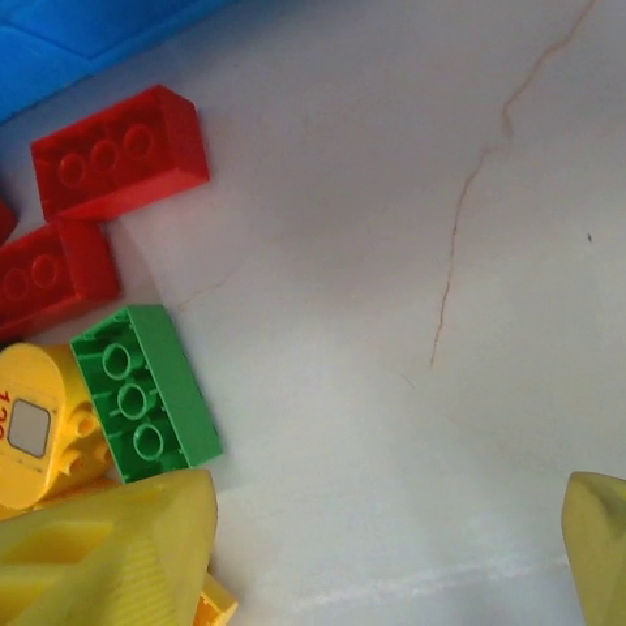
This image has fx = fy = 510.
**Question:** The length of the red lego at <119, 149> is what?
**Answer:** 6.7 cm.

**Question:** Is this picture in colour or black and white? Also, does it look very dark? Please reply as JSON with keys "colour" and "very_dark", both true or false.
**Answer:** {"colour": true, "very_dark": false}

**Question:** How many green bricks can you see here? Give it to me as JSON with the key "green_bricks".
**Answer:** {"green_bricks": 1}

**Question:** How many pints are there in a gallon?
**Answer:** 8 pints

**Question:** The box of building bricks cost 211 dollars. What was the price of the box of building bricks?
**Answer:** 211 dollars

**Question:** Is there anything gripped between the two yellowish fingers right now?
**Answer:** No, nothing between them

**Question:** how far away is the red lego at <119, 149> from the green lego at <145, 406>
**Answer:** 9.4 cm.

